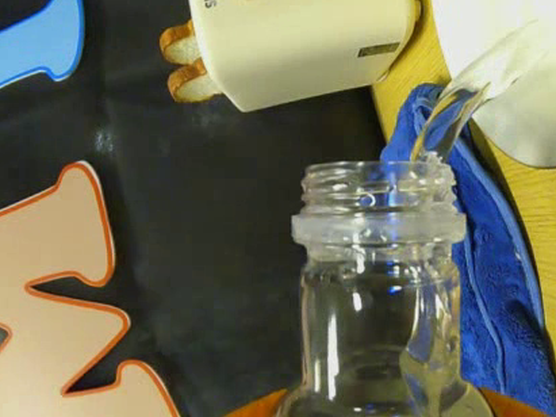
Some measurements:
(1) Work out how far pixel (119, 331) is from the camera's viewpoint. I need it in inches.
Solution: 17.0
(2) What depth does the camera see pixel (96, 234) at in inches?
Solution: 17.3
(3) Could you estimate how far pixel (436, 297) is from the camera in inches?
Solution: 3.6
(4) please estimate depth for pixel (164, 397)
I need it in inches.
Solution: 16.9
